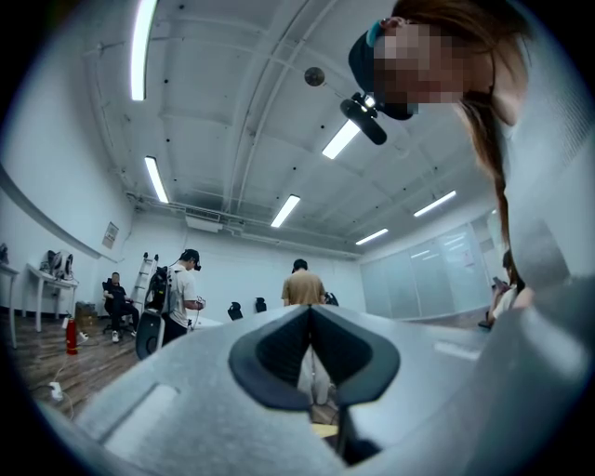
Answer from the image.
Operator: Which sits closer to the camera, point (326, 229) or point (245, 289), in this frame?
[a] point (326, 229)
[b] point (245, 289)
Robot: [b]
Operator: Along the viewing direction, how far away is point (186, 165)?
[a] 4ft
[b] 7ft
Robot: [b]
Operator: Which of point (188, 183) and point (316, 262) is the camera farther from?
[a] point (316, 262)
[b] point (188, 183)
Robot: [a]
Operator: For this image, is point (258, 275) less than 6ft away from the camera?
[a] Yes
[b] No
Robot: [b]
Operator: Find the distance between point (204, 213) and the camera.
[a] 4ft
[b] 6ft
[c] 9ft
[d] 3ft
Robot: [c]
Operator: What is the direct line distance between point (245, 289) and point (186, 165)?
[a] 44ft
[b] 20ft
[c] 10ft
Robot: [c]
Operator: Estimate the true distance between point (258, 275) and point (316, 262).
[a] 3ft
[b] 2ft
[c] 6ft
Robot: [c]
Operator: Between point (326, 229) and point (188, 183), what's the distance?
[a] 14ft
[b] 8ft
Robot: [a]
